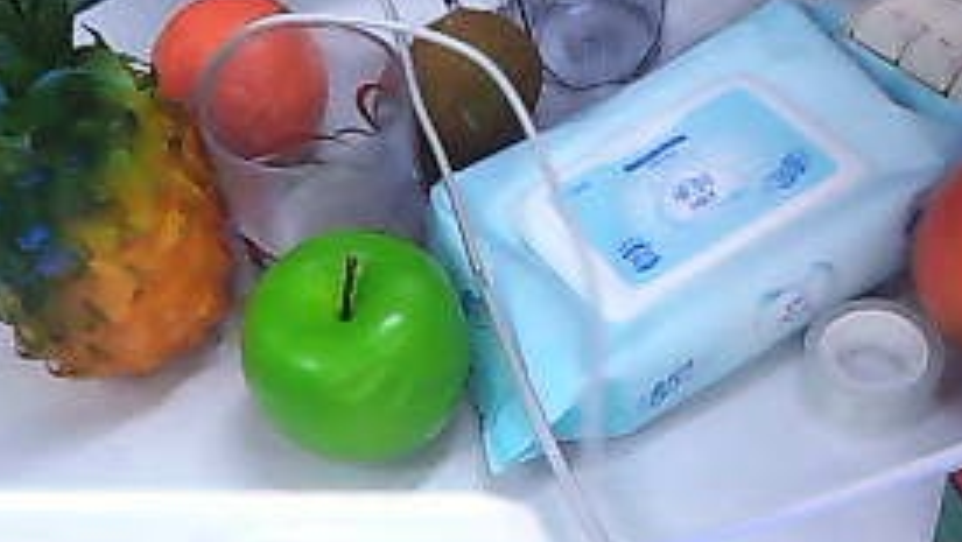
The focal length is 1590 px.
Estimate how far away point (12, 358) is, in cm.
64.5
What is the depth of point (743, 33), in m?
0.620
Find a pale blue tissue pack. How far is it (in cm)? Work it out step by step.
Location: (739, 190)
Endpoints: (512, 320), (905, 106)
Size in the image = sqrt((905 - 512)^2 + (320 - 106)^2) = 447 px
Real size ≈ 16.4 cm
Distance from the camera = focal length * real size / size in the image = 1590 * 16.4 / 447 = 58.3 cm
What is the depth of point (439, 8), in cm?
72.7
